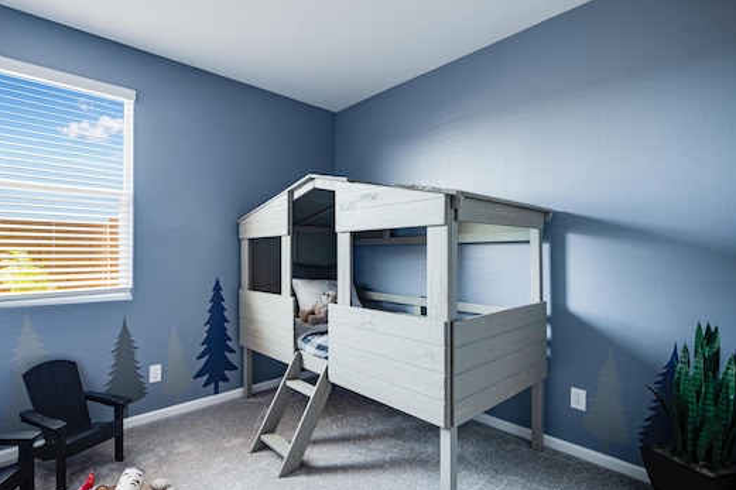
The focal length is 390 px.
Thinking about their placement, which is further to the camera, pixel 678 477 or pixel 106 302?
pixel 106 302

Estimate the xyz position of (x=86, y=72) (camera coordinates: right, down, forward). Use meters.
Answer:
(-1.77, -1.08, 2.31)

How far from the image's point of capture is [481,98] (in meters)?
2.74

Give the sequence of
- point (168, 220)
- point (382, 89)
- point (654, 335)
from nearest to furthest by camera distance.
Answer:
point (654, 335), point (168, 220), point (382, 89)

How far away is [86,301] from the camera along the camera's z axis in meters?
2.26

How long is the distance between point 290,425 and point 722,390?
2219 millimetres

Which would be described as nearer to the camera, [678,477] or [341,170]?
[678,477]

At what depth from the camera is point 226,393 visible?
2921 mm

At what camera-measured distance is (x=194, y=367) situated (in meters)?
2.75

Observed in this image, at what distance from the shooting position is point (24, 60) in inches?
81.9

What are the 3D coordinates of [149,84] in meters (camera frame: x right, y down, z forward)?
(-1.51, -1.11, 2.57)

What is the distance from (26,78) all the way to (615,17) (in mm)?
3284

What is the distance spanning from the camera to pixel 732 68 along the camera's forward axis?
6.21 feet

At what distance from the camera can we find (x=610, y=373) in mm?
2187

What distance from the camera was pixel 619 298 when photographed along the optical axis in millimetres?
2169

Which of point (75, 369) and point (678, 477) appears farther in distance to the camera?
point (75, 369)

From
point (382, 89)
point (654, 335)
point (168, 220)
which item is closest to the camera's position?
point (654, 335)

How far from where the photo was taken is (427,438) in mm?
2421

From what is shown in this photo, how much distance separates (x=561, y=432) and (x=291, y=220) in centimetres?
209

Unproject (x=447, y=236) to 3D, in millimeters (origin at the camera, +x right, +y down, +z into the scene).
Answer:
(330, -34, 1685)

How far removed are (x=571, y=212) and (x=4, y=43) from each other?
3336 mm

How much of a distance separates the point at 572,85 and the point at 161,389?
3.27 meters

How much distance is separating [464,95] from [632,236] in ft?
4.64
